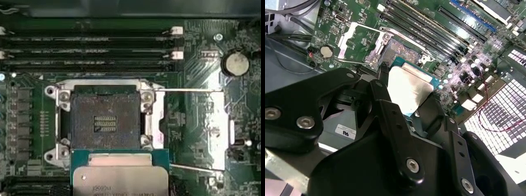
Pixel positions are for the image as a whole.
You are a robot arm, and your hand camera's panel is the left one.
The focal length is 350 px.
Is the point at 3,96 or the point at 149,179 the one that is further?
the point at 3,96

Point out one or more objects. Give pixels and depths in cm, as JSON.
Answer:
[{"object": "cpu cover", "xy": [158, 114], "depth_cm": 29.4}]

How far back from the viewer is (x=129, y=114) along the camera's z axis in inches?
11.60

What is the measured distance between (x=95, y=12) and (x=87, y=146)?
11.2 centimetres

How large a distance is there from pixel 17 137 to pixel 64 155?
43mm

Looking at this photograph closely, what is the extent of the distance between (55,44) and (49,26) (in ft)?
0.055

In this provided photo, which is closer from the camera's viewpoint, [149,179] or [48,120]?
[149,179]

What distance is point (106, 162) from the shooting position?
0.158 meters

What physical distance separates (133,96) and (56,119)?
0.218 feet

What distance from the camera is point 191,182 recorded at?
306 mm

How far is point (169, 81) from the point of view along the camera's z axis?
0.988 feet

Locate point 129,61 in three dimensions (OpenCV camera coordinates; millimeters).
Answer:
(-1, -32, 296)

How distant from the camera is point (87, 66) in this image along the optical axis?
29.1 centimetres

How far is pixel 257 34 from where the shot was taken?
0.308 meters

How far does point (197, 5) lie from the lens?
0.863 ft

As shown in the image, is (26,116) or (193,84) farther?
(193,84)

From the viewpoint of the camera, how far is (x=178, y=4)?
262 millimetres

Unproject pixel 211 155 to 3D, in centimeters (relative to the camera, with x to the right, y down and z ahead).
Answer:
(6.9, 4.9, 30.7)
